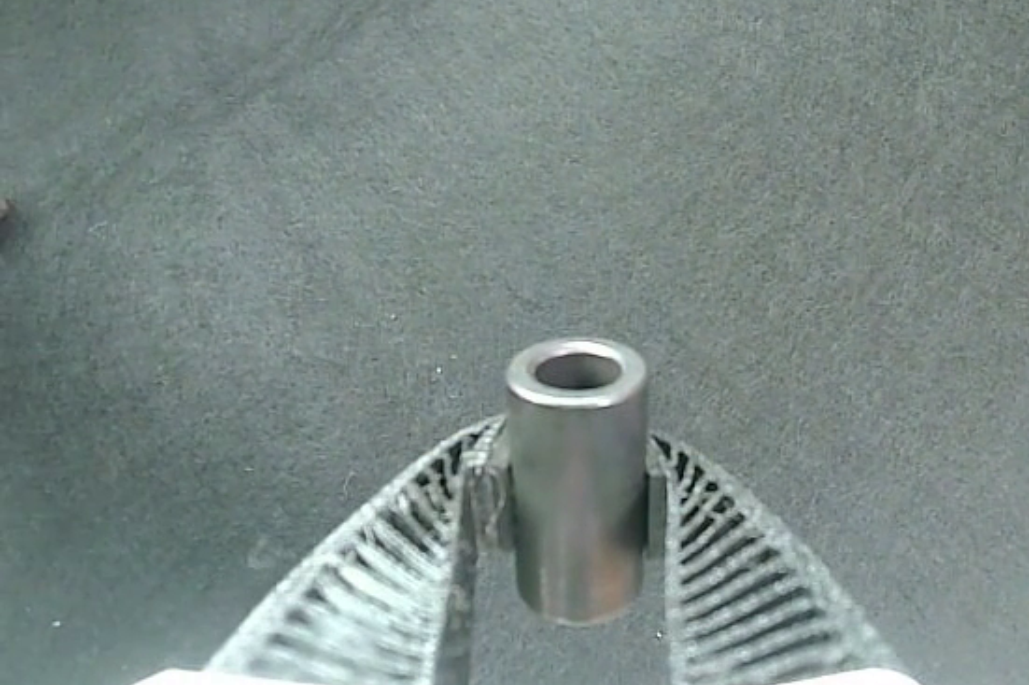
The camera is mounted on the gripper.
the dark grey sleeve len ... 4.2 centimeters
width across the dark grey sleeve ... 2.0 centimeters
